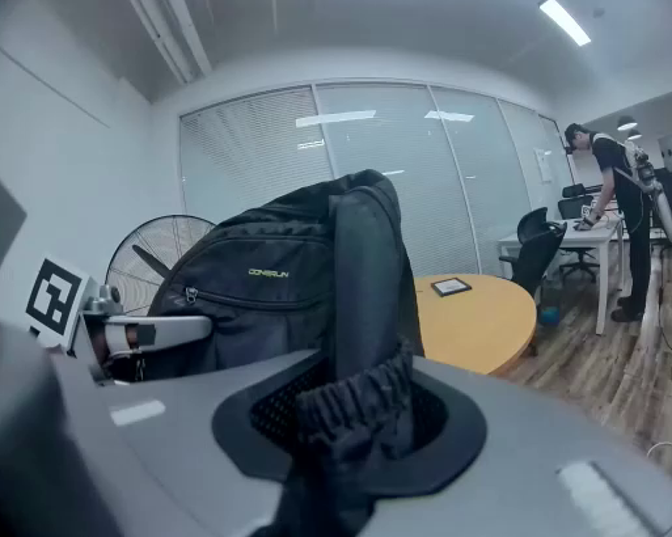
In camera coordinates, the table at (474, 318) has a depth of fifty-five centimetres.
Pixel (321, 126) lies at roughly one hundred twenty-six centimetres from the camera.
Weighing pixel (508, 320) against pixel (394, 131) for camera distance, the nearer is pixel (508, 320).
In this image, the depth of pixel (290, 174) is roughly one hundred twenty-seven centimetres.
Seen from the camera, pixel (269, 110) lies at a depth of one hundred nineteen centimetres.
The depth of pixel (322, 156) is one hundred twenty-nine centimetres.
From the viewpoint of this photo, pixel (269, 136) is one hundred twenty-two centimetres away.
